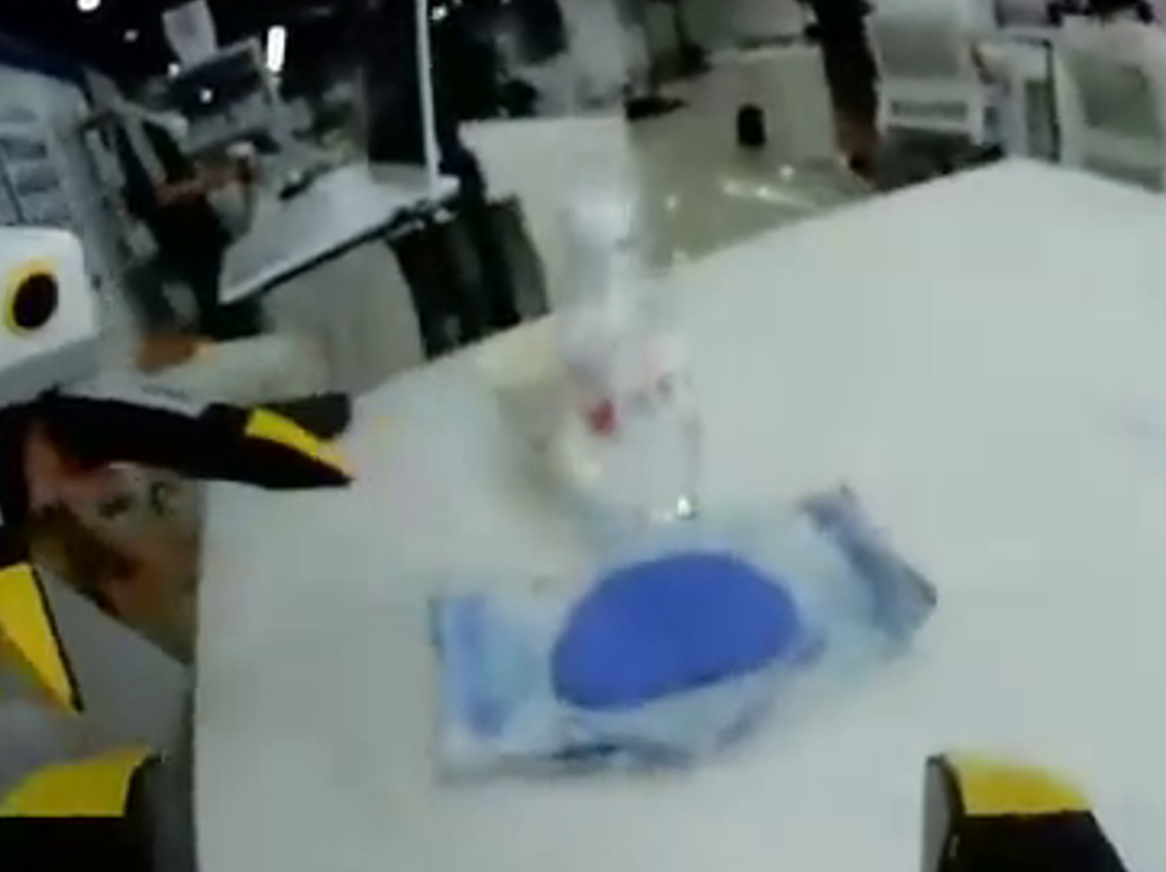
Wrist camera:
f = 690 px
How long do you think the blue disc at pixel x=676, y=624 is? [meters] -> 0.109 m.
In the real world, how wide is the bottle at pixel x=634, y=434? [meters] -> 0.056 m.
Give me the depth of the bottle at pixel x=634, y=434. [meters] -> 0.324 m.
